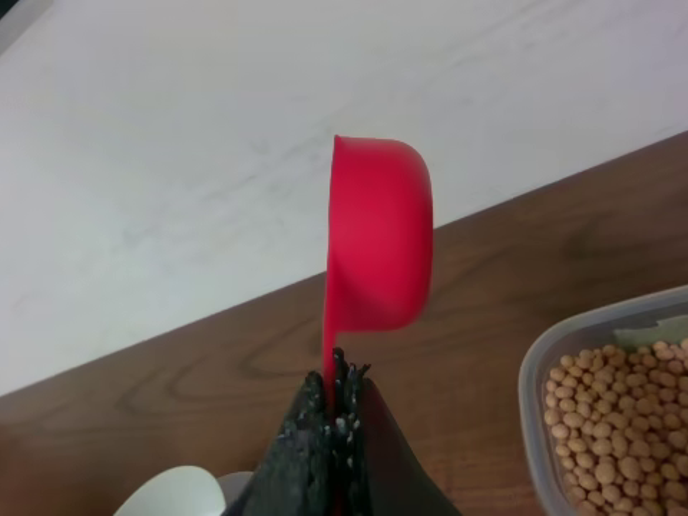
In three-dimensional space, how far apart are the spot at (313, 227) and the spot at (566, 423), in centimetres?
32.8 centimetres
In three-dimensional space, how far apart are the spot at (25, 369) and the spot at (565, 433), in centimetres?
82.0 centimetres
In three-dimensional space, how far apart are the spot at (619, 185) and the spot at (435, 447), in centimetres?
26.5 centimetres
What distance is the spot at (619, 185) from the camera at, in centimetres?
39.3 centimetres
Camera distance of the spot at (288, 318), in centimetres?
50.4 centimetres
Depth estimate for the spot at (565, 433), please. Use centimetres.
21.4 centimetres
